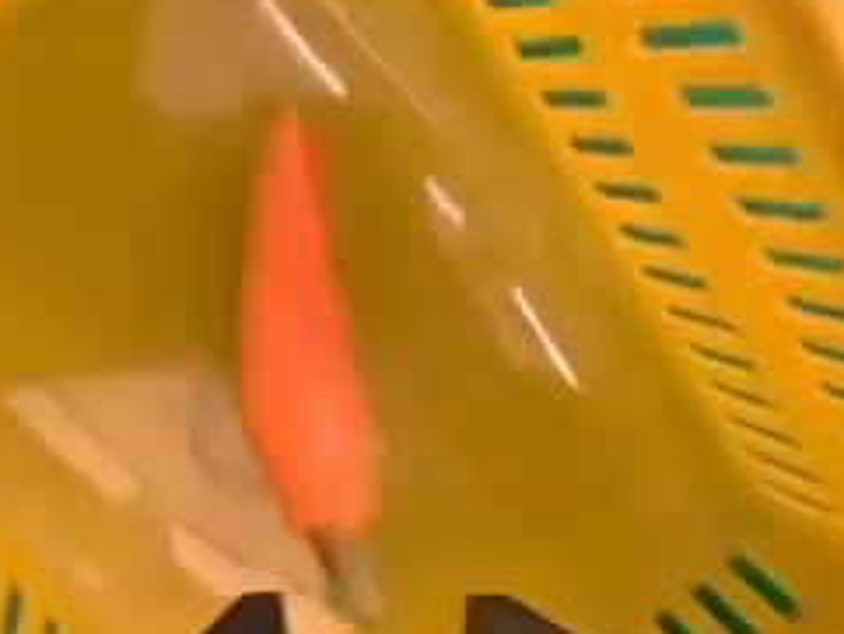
| the small orange carrot-like stick near [309, 422] grip opening | 1.6 cm |
| depth at the small orange carrot-like stick near [309, 422] | 14.6 cm |
